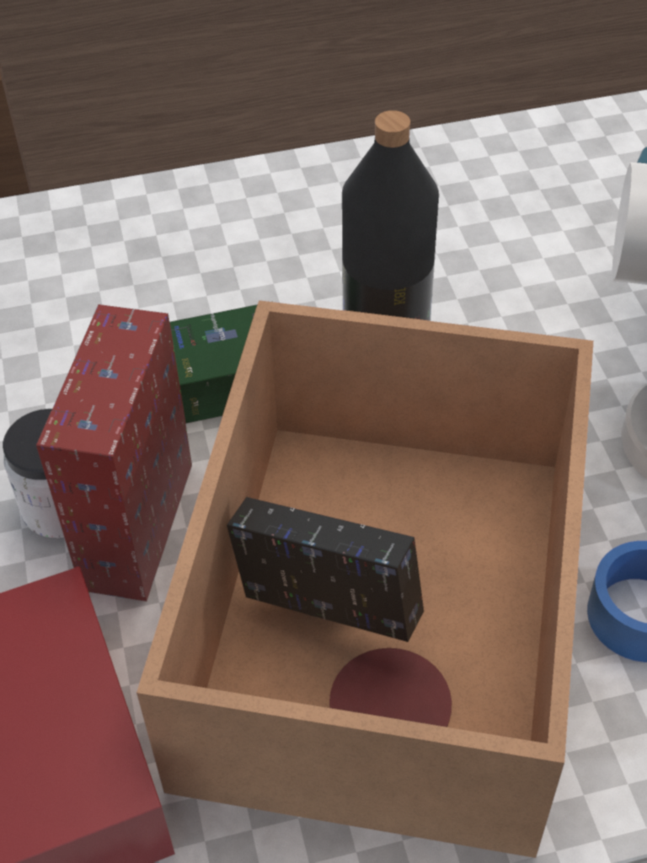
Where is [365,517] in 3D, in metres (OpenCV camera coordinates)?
(0.039, 0.081, 1.186)

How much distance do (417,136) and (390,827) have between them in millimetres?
891

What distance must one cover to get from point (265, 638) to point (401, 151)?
440 mm

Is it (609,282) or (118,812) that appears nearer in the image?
(118,812)

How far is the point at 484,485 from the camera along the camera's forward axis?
120.8 cm

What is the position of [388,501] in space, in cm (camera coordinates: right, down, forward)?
(6.2, 6.7, 119.7)

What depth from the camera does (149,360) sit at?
3.397 ft

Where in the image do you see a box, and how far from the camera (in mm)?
(118, 450), 983 mm

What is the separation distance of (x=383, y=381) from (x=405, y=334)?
0.069 meters

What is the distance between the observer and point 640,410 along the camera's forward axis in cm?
122.2

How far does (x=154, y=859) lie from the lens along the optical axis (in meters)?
0.975

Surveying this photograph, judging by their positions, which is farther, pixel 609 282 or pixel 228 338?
pixel 609 282

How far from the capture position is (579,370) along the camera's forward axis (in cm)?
107.5

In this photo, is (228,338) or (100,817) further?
(228,338)

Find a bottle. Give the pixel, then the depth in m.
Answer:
(389,227), 1.105 m

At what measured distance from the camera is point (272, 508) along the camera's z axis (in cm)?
103.9

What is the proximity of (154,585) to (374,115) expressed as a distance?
1.752 meters

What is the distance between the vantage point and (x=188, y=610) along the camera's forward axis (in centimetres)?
96.1

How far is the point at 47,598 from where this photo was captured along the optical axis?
1029 millimetres
